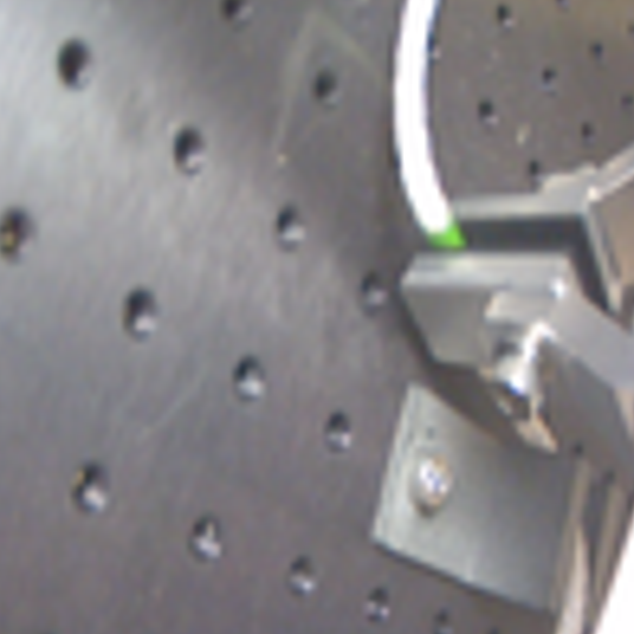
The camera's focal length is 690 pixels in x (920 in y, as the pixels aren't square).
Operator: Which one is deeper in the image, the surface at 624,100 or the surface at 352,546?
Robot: The surface at 624,100.
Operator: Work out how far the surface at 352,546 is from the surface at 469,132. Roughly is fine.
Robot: 8cm.
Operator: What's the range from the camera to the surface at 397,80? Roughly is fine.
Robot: 14cm.
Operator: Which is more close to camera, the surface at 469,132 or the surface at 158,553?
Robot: The surface at 158,553.
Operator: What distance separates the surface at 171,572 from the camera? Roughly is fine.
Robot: 12cm.
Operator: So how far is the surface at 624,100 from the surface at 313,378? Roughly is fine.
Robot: 16cm.
